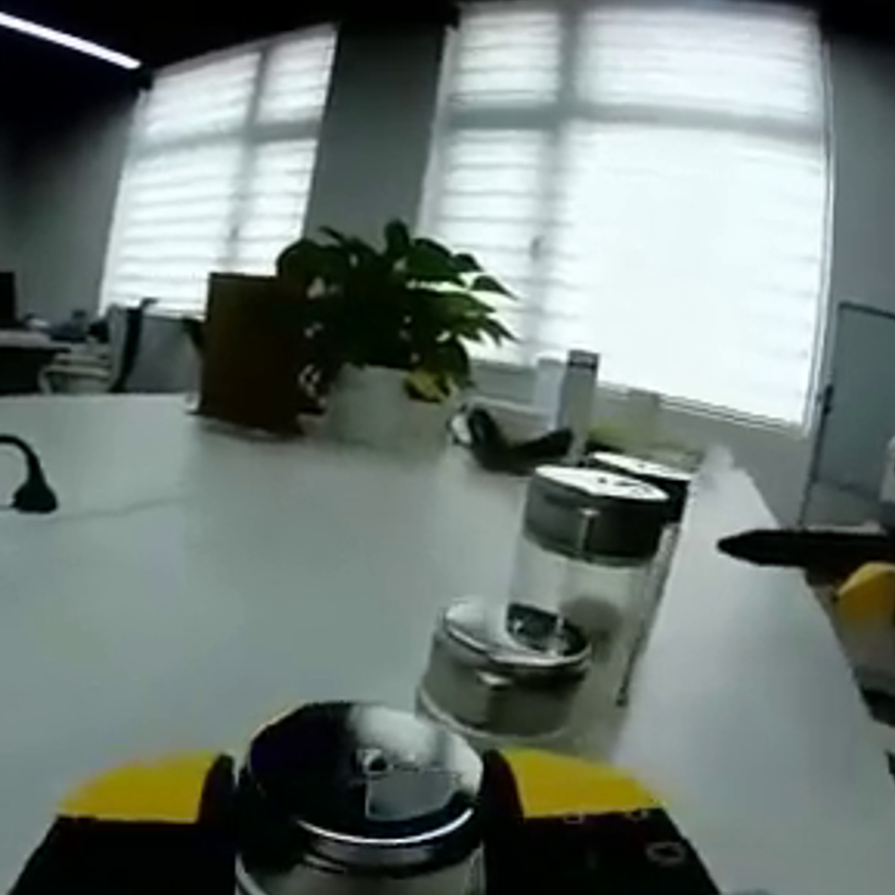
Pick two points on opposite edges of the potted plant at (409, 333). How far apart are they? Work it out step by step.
Actual size ≈ 31.3 cm
Edges: (305, 347), (498, 323)
Size in pixels = √((498 - 305)² + (347 - 323)²) = 194 px
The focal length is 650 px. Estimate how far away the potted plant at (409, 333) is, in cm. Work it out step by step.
Distance from the camera = focal length × actual size / size in pixels = 650 × 31.3 / 194 = 104.9 cm
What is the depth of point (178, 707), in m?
0.258
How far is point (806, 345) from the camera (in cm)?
195.9
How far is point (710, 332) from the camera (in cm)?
217.5
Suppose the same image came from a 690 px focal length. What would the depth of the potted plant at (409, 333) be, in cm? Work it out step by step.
Distance from the camera = focal length × actual size / size in pixels = 690 × 31.3 / 194 = 111.3 cm
